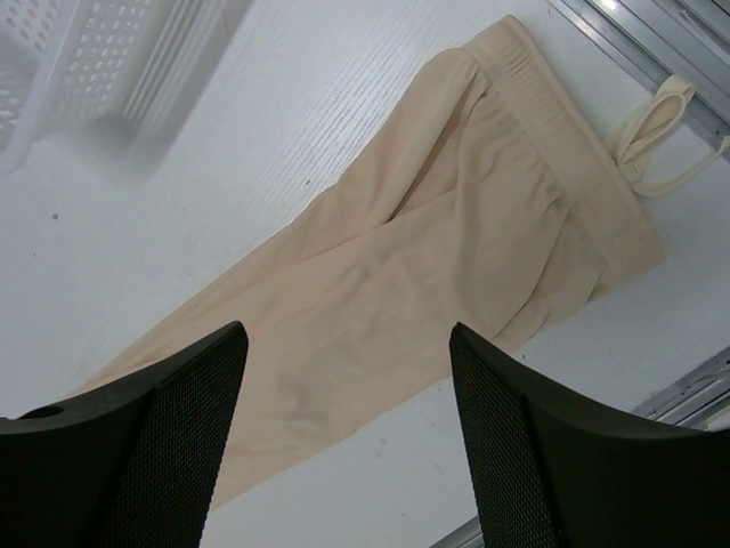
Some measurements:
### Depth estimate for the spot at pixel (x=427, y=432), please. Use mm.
386

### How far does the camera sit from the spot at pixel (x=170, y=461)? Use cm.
9.2

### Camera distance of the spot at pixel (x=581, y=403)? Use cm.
8.3

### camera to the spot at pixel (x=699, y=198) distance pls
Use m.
0.280

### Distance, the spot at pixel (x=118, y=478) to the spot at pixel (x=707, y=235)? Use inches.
13.5

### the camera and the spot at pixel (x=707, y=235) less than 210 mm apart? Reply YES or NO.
NO

